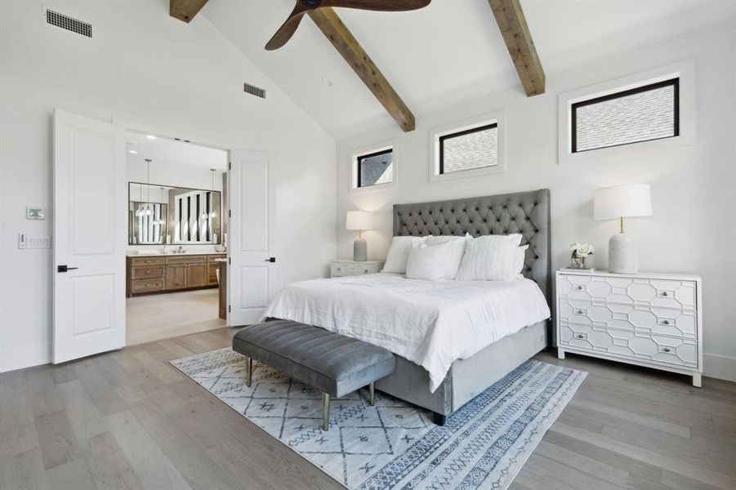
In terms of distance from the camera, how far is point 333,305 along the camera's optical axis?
9.06 ft

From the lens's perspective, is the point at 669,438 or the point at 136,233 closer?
the point at 669,438

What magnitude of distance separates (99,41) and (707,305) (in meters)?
6.39

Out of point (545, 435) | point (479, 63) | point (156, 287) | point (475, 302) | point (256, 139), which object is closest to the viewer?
point (545, 435)

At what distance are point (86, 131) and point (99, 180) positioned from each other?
0.50m

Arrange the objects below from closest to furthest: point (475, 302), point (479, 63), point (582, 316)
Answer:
point (475, 302)
point (582, 316)
point (479, 63)

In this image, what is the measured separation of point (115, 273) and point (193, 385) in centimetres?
180

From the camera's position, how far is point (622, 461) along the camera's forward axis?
1.82 m

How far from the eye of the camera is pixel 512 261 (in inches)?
136

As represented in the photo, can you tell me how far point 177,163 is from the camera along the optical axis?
8.33 metres

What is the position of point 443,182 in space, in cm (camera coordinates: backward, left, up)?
(-471, -103, 85)

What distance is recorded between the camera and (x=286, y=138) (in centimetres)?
542

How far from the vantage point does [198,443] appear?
78.5 inches

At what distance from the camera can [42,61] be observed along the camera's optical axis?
3.33 m

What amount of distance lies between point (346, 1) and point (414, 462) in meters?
3.07

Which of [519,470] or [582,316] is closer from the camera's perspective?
[519,470]

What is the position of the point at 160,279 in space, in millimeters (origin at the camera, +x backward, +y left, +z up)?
(-7672, 4613, -772)

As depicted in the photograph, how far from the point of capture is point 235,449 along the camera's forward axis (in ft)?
6.37

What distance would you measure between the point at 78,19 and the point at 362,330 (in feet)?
13.9

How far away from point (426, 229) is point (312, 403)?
113 inches

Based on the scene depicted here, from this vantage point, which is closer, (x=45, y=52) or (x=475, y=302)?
(x=475, y=302)

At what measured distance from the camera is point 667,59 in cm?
312

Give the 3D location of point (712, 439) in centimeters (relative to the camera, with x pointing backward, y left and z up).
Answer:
(-201, -201, -113)
